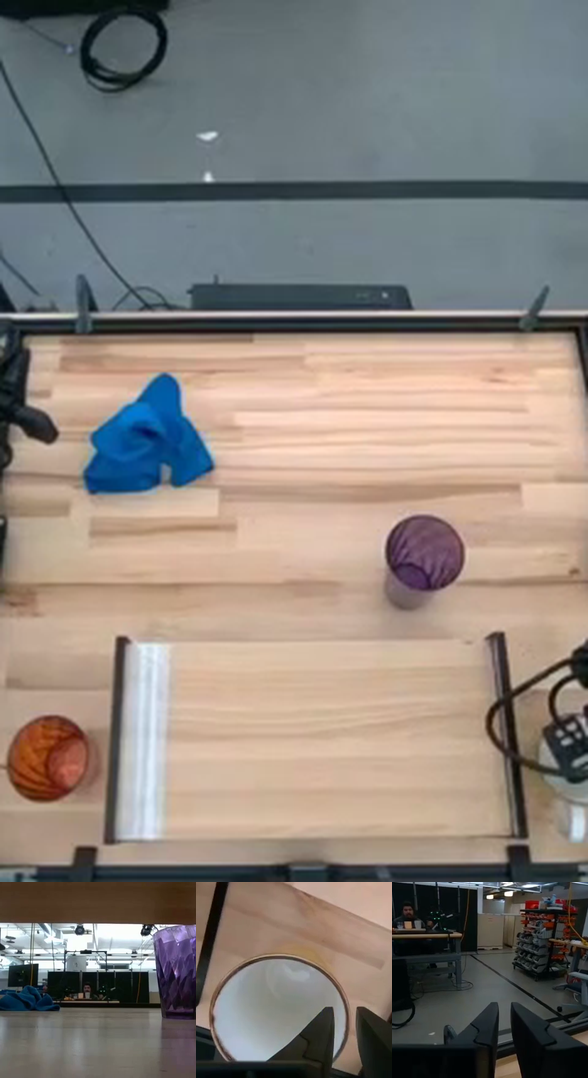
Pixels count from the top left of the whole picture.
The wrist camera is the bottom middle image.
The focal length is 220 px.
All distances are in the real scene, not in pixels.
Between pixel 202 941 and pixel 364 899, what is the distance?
0.183m

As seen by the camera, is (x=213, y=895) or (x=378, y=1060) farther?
(x=213, y=895)

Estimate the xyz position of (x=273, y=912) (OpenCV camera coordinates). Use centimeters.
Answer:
(-2.0, -7.3, 23.9)

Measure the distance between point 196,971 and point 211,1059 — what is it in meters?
0.117

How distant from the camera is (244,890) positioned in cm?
23.4

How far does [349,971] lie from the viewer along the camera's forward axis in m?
0.255

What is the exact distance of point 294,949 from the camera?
0.819 ft

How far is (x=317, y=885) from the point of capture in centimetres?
22.7

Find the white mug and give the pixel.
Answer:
(278,1010)

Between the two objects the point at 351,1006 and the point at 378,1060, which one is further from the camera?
the point at 351,1006

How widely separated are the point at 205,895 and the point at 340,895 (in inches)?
5.52

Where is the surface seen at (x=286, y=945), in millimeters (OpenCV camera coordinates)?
(-7, -39, 250)

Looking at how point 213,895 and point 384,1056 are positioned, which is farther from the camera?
point 213,895

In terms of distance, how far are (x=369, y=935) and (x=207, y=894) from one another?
6.97 inches

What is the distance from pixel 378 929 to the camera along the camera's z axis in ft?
0.775

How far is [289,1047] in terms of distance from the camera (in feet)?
0.218

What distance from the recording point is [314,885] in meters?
0.227

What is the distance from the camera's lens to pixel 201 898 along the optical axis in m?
0.240
